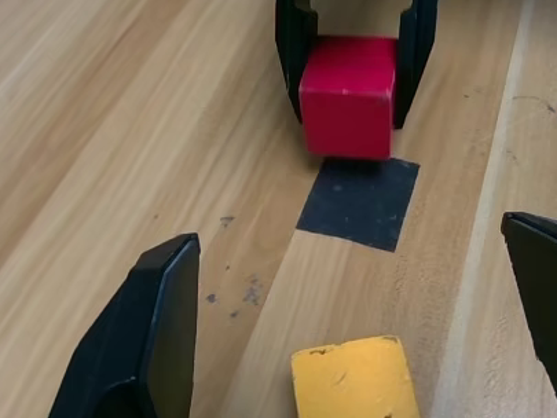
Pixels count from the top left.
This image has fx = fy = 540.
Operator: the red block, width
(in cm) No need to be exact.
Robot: Roughly 4 cm
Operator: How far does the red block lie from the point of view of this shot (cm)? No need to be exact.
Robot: Roughly 24 cm
